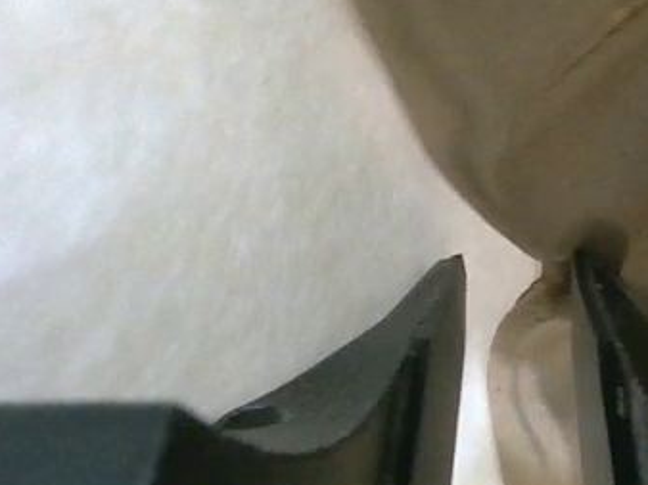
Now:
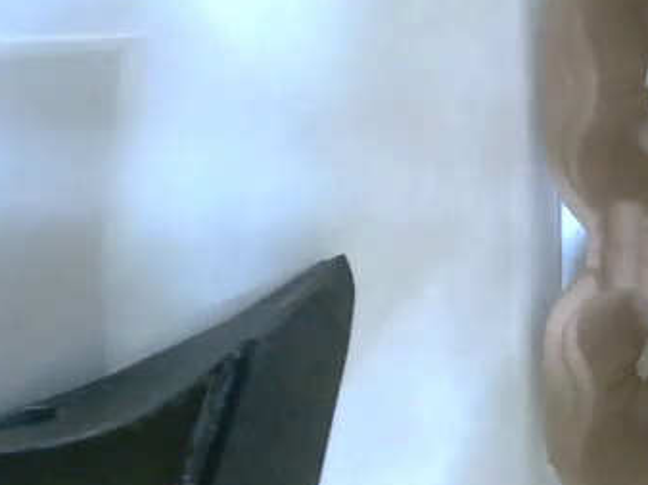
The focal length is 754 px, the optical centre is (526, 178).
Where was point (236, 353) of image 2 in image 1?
on the gripper
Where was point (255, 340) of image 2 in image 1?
on the gripper
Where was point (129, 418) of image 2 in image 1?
on the gripper
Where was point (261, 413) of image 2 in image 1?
on the gripper
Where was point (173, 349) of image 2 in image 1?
on the gripper
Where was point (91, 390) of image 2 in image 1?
on the gripper
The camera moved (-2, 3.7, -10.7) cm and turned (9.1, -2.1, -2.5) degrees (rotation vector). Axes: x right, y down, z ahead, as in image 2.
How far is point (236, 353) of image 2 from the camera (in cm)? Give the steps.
In image 1: it moves with the camera, so can't triangulate
Depth ≈ 9.5 cm
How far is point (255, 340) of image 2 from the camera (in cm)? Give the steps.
In image 1: it moves with the camera, so can't triangulate
Depth ≈ 10.0 cm
